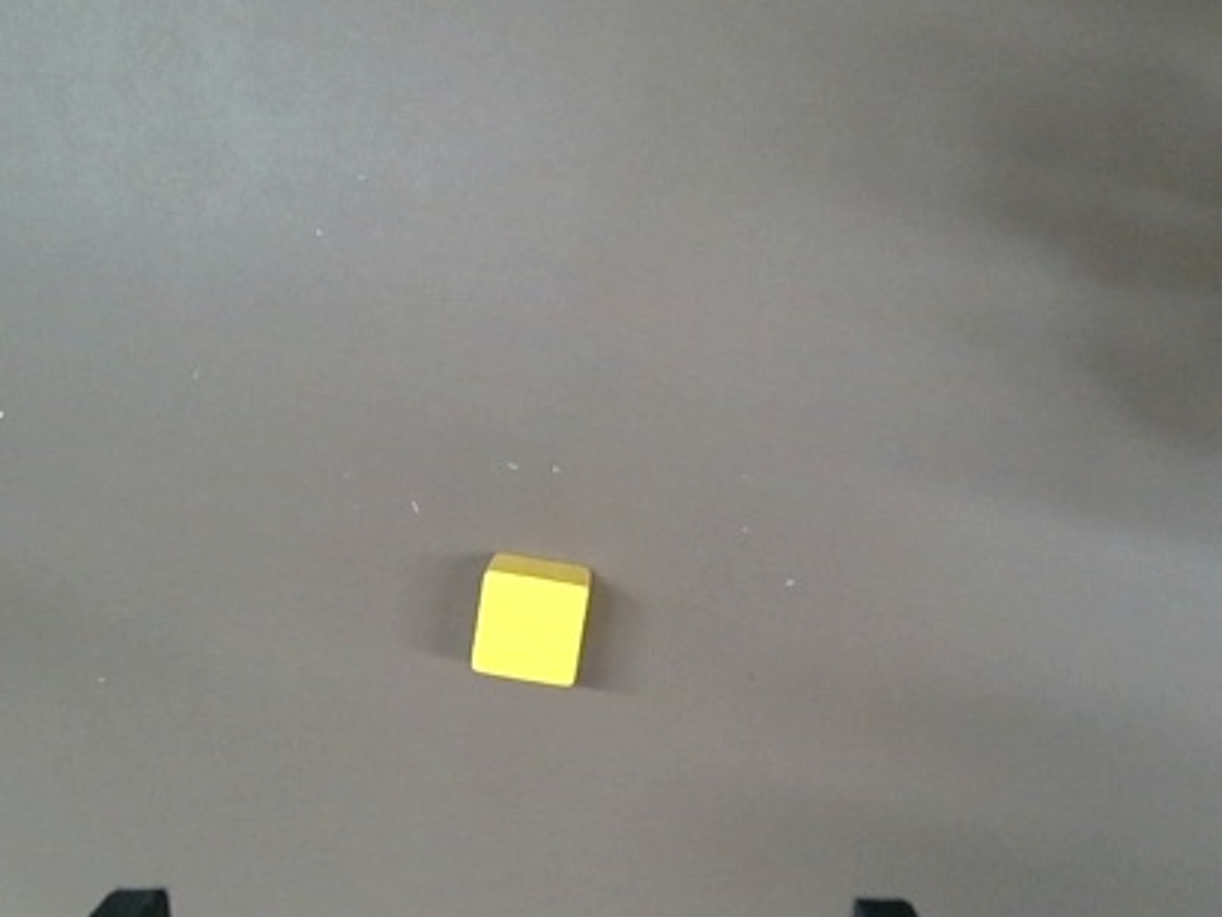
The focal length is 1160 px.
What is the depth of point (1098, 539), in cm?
57.9
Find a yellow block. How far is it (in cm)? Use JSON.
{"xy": [527, 637], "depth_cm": 55.7}
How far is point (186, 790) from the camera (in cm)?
62.2
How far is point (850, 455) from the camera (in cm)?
57.9
